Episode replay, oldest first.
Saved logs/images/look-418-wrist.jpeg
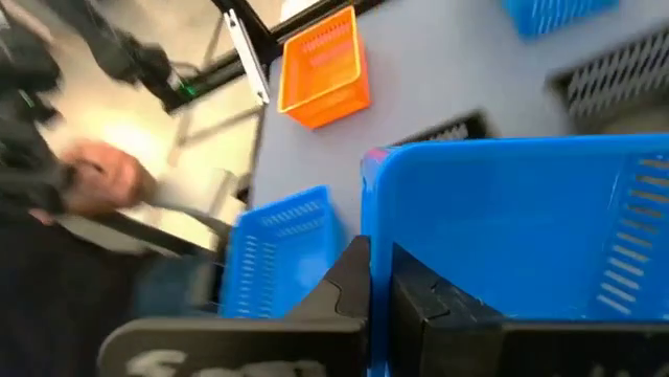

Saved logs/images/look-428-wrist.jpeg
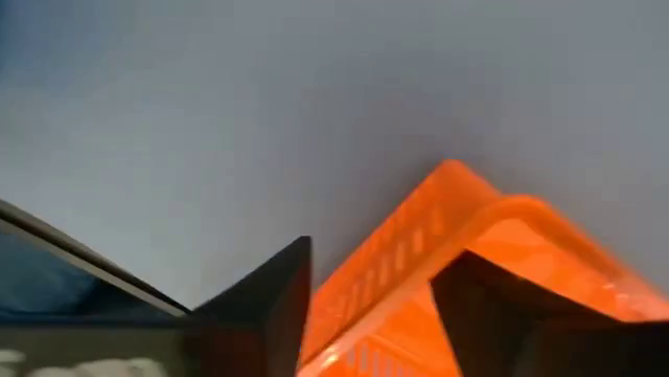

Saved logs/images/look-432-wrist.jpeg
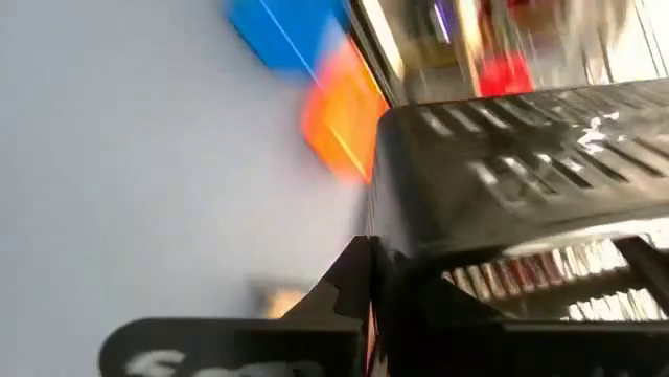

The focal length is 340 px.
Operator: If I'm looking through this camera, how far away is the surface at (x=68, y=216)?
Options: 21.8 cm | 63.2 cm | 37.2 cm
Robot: 21.8 cm
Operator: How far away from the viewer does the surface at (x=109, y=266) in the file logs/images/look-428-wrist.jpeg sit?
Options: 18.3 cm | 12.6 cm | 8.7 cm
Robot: 18.3 cm
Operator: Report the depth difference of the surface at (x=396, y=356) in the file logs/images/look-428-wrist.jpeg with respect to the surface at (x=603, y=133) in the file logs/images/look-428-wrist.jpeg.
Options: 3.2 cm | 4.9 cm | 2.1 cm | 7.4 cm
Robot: 7.4 cm
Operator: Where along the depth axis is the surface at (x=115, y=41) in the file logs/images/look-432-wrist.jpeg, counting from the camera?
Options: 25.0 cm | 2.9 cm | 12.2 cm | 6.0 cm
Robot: 25.0 cm
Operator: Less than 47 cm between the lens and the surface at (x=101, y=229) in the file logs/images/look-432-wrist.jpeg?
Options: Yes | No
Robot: Yes
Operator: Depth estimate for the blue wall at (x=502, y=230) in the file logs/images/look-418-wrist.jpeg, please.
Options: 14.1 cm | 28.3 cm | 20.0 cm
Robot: 14.1 cm
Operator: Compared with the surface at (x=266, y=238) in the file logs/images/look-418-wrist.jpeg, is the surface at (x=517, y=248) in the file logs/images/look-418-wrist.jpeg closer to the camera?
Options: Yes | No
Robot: Yes
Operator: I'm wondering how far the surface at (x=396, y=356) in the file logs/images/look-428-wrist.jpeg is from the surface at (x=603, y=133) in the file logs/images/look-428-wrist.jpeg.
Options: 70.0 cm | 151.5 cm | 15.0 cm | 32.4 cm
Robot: 15.0 cm
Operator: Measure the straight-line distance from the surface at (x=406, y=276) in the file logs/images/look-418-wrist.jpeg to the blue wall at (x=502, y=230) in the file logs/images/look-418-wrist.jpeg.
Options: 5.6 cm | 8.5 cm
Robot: 8.5 cm
